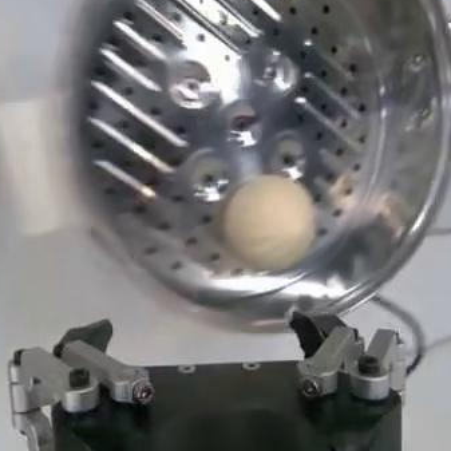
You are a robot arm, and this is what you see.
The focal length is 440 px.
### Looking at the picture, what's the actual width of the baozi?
3.1 inches

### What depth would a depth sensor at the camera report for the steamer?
14.8 inches

